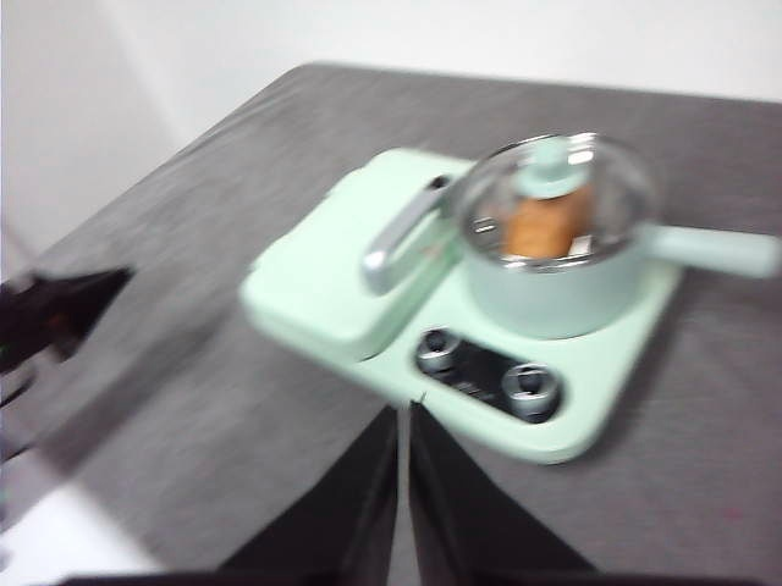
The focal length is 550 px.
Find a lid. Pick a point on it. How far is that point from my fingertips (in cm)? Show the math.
Where the fingertips would meet: pixel (405, 423), depth ≈ 12.3 cm
Lid: pixel (555, 202), depth ≈ 43.0 cm
Ahead = object depth - fingertip depth = 43.0 - 12.3 = 30.7 cm
Right of the fingertips ≈ 11.9 cm
Down from the fingertips ≈ -9.9 cm
Straight-line distance = √(ahead² + right² + down²) = √(30.7² + 11.9² + (-9.9)²) = 34.4 cm
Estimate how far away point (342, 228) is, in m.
0.56
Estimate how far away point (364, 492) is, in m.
0.08
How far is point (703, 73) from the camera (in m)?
0.70
